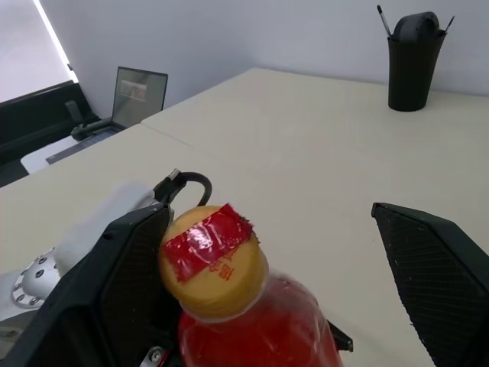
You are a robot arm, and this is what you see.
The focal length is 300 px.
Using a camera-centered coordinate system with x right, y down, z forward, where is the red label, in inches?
[-0.2, 0.5, 3.3]

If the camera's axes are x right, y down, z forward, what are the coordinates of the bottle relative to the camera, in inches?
[0.1, 1.6, 3.6]

